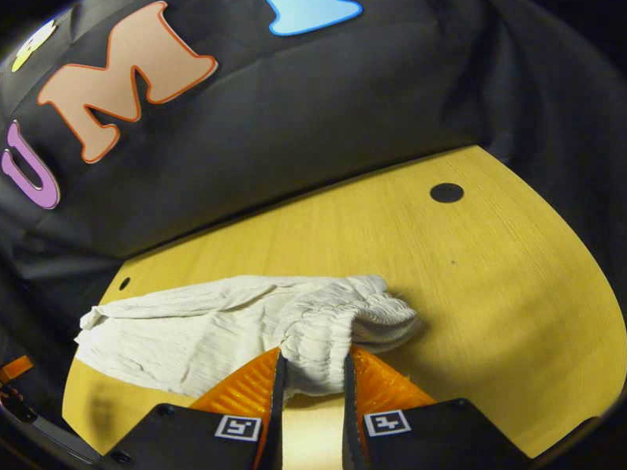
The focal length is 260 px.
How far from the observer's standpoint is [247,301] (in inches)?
12.28

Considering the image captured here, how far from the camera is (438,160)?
1.373ft

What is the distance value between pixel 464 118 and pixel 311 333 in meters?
0.494

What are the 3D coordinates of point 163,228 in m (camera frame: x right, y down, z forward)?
(-0.365, -0.021, 0.550)

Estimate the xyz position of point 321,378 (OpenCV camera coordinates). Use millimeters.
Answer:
(5, 86, 116)

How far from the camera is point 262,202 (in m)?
0.511

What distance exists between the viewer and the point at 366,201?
1.343ft

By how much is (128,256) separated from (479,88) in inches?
40.13

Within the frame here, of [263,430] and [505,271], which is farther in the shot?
[505,271]

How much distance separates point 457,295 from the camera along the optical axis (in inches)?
8.89

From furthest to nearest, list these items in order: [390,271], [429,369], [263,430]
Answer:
[390,271] > [429,369] > [263,430]

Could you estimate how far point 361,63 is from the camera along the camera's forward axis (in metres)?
0.318

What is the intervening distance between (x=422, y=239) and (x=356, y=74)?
1.010 feet

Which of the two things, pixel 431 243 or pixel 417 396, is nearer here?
pixel 417 396

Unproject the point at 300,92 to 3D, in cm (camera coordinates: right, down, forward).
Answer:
(-2.0, -26.2, 35.6)

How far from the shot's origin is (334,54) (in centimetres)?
30.9

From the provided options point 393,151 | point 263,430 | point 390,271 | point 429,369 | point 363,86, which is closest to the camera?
point 263,430

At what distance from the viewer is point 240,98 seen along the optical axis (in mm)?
360

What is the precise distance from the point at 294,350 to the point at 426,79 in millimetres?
475

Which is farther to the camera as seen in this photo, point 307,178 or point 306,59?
point 307,178

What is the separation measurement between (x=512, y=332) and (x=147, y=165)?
2.113 feet

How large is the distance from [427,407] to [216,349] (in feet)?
0.879

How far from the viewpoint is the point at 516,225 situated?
0.805ft
